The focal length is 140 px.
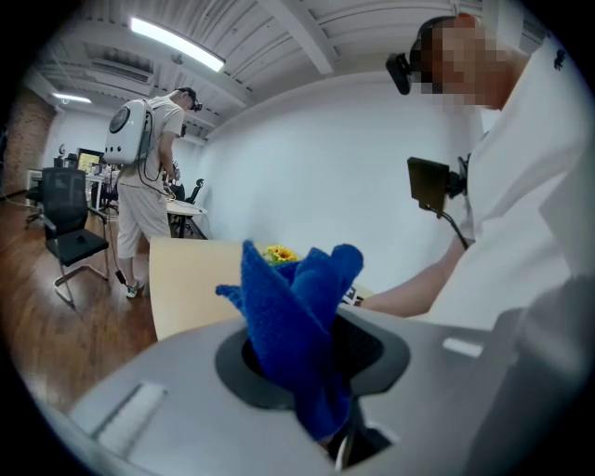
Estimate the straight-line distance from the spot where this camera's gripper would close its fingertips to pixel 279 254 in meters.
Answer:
0.489

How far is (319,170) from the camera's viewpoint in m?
1.101

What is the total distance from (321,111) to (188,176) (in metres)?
4.244

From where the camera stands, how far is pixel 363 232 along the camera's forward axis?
0.896 meters

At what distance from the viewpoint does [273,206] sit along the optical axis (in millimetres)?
1388

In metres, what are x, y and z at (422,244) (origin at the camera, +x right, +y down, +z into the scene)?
(0.727, 0.054, 0.678)

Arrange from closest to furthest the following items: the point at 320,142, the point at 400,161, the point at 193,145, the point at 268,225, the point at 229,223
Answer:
the point at 400,161 → the point at 320,142 → the point at 268,225 → the point at 229,223 → the point at 193,145

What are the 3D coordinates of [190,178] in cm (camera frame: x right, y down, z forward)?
(-329.2, -174.1, 339.9)

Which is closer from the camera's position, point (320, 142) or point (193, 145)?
point (320, 142)

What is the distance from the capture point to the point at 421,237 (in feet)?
2.238

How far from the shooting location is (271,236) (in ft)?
4.547

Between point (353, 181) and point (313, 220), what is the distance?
42.5cm

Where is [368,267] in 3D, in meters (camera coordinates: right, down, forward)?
(0.453, 0.207, 0.862)

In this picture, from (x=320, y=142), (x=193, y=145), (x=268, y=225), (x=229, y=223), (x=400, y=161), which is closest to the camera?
(x=400, y=161)

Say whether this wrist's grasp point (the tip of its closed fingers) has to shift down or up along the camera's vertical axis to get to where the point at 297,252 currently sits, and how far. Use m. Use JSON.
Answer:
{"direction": "down", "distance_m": 0.089}

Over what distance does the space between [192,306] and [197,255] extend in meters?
0.357

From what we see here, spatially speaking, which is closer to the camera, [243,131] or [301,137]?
[301,137]

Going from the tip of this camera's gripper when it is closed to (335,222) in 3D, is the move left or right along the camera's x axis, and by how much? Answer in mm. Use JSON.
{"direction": "right", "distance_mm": 251}

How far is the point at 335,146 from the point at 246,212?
1.227 metres

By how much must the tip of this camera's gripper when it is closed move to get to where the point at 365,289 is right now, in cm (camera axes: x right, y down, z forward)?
(42.1, 29.8, 72.5)

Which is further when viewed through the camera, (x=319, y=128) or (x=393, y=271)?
(x=319, y=128)

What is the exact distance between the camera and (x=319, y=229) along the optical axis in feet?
3.571

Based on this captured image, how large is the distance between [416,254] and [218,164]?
3.179 meters

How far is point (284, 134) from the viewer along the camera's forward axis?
136.5 centimetres

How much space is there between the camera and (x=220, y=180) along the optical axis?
2.188 metres

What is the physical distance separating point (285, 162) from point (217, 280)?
1.261 metres

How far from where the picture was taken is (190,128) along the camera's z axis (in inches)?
118.75
